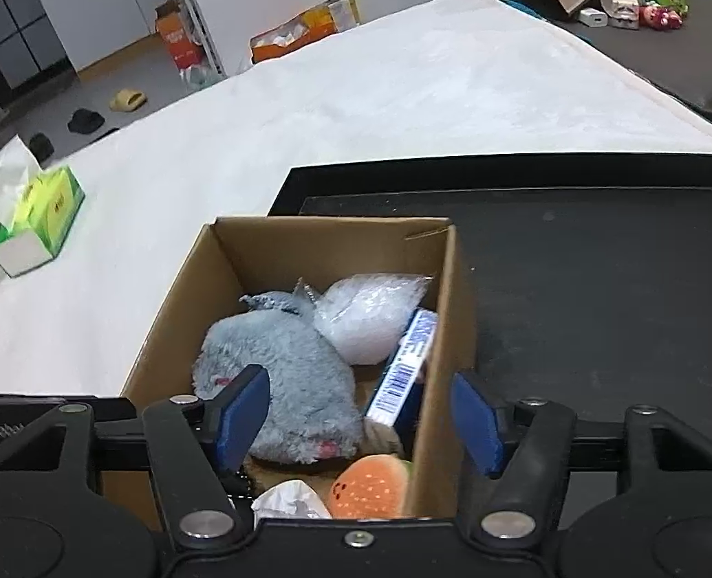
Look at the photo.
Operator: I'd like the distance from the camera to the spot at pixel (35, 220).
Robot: The camera is 0.51 m from the spot at pixel (35, 220).
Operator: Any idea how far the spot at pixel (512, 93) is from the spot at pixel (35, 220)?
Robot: Roughly 0.56 m.
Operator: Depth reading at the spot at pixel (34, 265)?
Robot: Close to 0.54 m.
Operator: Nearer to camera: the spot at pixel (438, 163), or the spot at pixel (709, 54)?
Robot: That would be the spot at pixel (438, 163).
